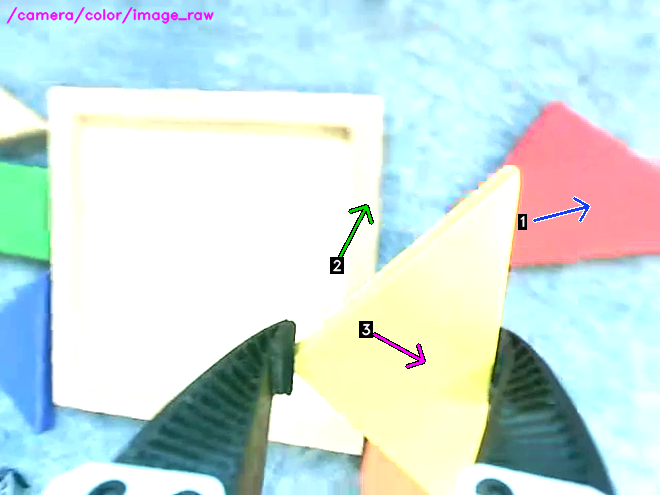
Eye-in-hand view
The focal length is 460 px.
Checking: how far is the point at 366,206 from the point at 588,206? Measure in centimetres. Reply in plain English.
That's roughly 6.9cm.
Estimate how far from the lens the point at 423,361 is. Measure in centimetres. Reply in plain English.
Roughly 10.9cm from the viewpoint.
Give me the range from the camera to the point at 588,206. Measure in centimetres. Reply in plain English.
It's about 14.4cm away.
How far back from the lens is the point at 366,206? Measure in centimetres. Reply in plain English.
15.5cm, roughly.
